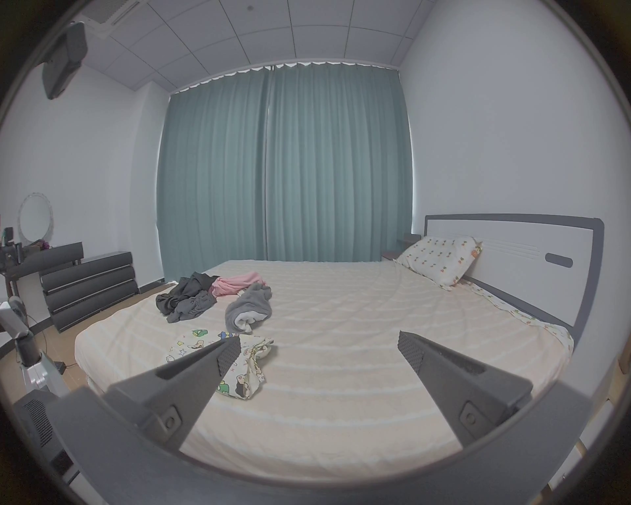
Farther one, pixel x=299, y=160 or pixel x=364, y=350?
Pixel x=299, y=160.

Need depth of pixel x=193, y=160 from the camera.
1.67 meters.

the depth at pixel x=264, y=341?
0.43 meters.

How far is pixel x=264, y=341 away from pixel x=299, y=160?
1.76 meters.

Depth reading at pixel x=359, y=140?
1.63 meters.

distance from pixel x=193, y=160 to pixel x=289, y=117?
1.29 meters.

What is the distance between the camera and pixel x=289, y=117?
1.59 meters.

Please tell me the depth of pixel x=310, y=185 as seen from the camera.
1.74 meters.

